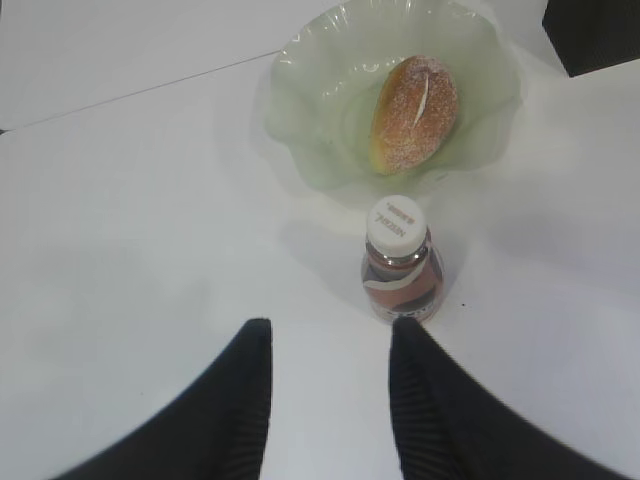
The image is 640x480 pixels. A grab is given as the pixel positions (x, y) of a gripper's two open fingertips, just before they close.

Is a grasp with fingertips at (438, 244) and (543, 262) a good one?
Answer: No

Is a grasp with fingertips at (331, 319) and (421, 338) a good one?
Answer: No

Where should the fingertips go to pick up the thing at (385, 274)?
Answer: [[357, 238], [441, 259]]

